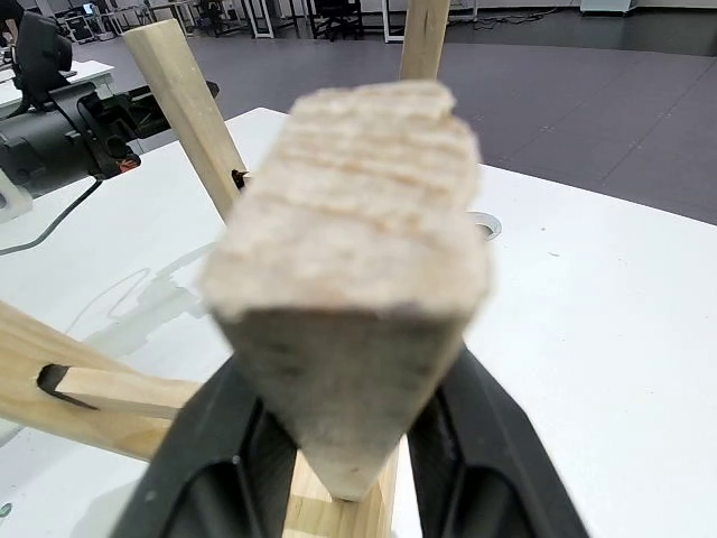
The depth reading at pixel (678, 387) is 235 millimetres.
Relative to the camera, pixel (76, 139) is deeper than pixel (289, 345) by 189 millimetres.
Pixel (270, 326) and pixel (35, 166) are 296 millimetres apart.
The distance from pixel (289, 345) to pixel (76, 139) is 297 millimetres.
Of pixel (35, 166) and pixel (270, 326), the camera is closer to pixel (270, 326).
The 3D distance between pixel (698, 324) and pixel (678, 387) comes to 68 millimetres.
